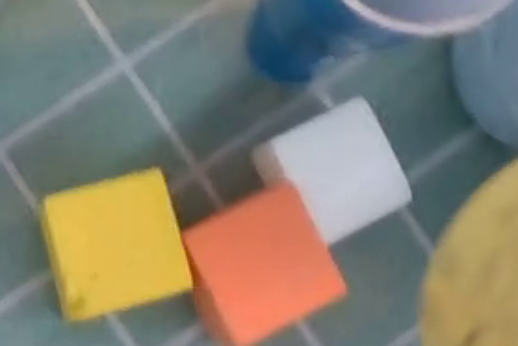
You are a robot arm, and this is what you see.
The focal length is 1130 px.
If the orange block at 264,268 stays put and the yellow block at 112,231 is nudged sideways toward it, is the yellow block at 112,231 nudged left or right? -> right
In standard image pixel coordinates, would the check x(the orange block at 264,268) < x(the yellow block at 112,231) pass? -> no
